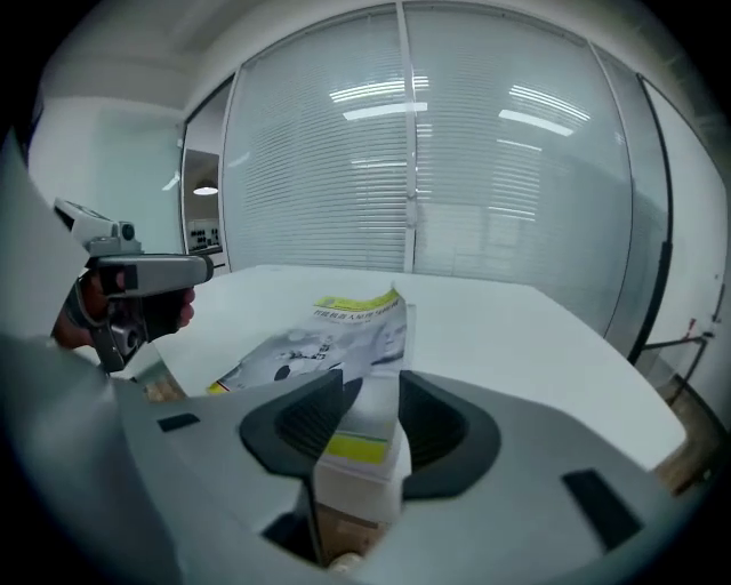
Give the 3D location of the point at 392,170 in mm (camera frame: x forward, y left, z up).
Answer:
(540, -79, 411)

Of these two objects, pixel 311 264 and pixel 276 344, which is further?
pixel 311 264

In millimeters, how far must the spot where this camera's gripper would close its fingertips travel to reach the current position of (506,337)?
265

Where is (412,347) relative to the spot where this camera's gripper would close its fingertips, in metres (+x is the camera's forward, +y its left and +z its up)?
(0.123, -0.067, -0.032)

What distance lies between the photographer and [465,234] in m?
0.535

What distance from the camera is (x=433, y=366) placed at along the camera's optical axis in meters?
0.195

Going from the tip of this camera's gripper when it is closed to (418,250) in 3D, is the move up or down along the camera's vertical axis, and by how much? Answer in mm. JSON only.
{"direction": "up", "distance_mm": 183}

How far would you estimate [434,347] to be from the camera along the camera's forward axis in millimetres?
228

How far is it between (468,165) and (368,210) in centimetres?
38.9

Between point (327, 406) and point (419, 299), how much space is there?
0.327 metres

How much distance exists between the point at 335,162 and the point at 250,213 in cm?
53.3

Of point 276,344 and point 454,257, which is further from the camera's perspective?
point 454,257

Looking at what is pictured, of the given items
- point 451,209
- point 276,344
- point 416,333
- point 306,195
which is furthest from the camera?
point 306,195

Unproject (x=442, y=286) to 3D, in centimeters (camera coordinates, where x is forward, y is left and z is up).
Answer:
(47.8, -21.0, 0.2)

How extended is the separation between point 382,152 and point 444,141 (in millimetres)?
224

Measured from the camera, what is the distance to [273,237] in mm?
764

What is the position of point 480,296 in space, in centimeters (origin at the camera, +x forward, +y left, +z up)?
(39.7, -28.2, -2.4)

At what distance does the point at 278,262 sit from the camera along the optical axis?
79.9 centimetres

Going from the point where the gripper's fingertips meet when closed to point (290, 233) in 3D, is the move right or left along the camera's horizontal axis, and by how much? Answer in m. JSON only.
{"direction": "left", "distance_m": 0.357}

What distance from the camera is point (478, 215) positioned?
50.2 centimetres

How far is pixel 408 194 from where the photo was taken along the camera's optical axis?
543mm

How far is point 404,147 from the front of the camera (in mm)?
500

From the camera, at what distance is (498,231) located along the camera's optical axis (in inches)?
19.52

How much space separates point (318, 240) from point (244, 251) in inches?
20.20

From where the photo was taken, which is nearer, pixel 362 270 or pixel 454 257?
pixel 454 257

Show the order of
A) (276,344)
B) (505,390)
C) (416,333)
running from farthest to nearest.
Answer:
(416,333) > (276,344) > (505,390)

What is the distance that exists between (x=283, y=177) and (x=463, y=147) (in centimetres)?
73.8
